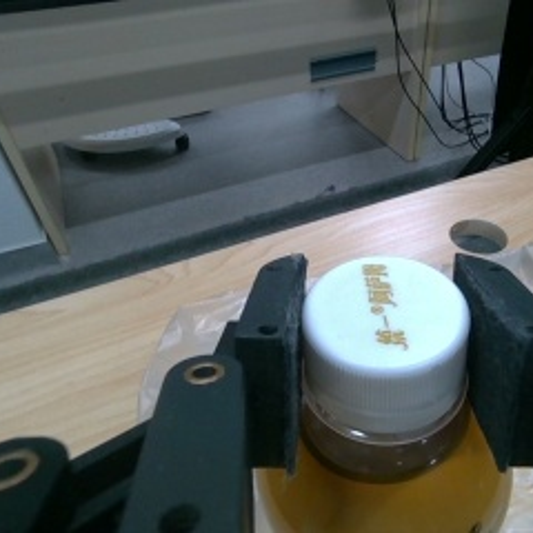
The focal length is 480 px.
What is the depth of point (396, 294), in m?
0.095
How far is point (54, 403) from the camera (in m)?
0.300
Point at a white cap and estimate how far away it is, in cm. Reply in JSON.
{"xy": [385, 312], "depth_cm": 9.1}
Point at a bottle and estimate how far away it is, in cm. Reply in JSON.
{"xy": [396, 471], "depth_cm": 8.5}
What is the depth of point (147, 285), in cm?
38.1
